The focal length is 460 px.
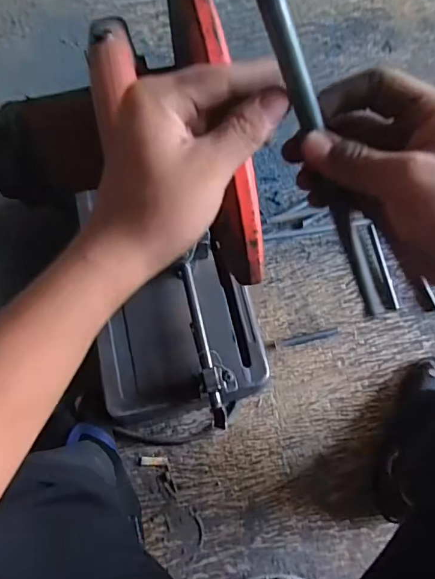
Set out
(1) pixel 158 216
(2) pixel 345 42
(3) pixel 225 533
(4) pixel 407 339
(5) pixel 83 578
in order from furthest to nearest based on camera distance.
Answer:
(2) pixel 345 42, (4) pixel 407 339, (3) pixel 225 533, (5) pixel 83 578, (1) pixel 158 216

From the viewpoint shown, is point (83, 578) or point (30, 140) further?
point (30, 140)

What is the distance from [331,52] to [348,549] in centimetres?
94.3

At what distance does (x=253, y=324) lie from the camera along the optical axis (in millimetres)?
723

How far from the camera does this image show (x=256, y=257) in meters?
0.434

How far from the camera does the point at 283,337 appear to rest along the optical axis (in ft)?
2.577

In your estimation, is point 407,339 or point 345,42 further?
point 345,42

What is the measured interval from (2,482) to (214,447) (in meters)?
0.531

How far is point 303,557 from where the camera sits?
2.220 feet

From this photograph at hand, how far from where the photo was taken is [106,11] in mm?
1013

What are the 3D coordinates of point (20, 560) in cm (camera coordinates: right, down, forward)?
(-13.8, 19.1, 32.1)

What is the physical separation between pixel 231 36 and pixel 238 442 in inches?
32.93

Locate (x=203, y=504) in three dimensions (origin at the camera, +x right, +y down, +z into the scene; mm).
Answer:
(-20, 333, 702)

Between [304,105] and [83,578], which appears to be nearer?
[304,105]

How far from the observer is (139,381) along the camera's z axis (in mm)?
697

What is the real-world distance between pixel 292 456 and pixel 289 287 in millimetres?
285

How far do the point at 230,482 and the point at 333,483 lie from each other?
0.161m

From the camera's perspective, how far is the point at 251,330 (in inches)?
28.32

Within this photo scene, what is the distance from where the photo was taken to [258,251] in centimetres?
43.0

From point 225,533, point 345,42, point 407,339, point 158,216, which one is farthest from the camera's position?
point 345,42

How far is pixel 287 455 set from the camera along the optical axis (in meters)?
0.729

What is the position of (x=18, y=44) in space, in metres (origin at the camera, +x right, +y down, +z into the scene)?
(-0.417, -0.515, 0.994)

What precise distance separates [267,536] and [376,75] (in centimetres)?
66.2
